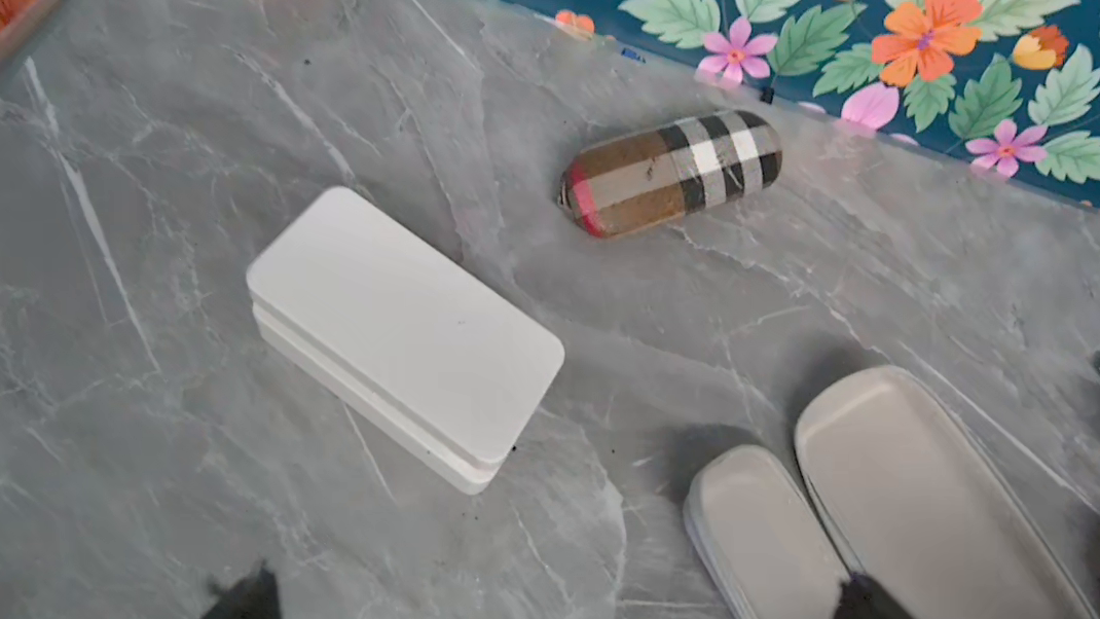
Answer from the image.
### Length of the white box at (x=405, y=336) (longest side)?
0.140 meters.

### depth from camera for the white box at (x=405, y=336)
0.312 meters.

